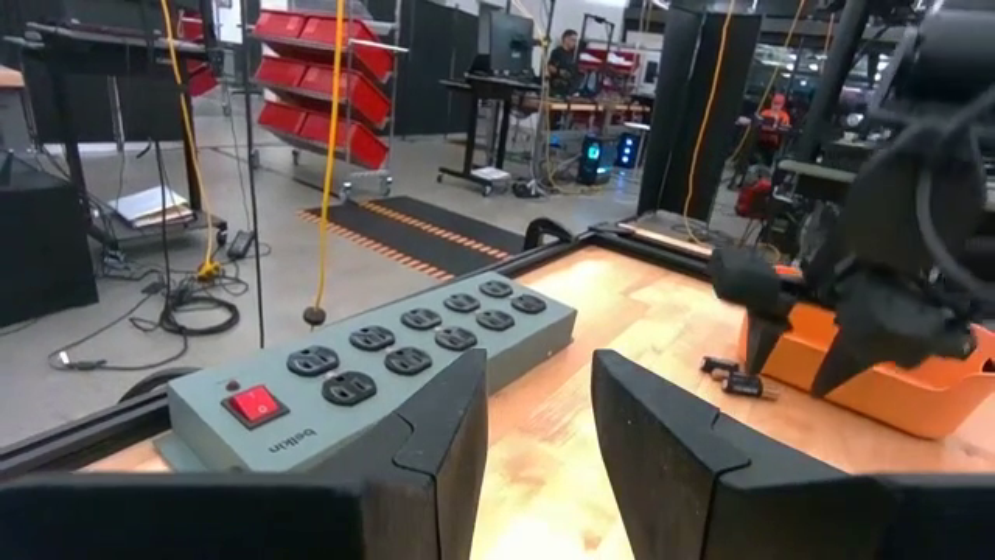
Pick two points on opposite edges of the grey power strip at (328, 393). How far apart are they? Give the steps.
Physical span ≈ 32.9 cm
Edge pixels: (162, 453), (568, 307)
Apparent span = √((568 − 162)² + (453 − 307)²) = 431 px
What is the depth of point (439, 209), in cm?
369.6
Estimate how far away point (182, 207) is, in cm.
263.1
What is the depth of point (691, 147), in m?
3.400
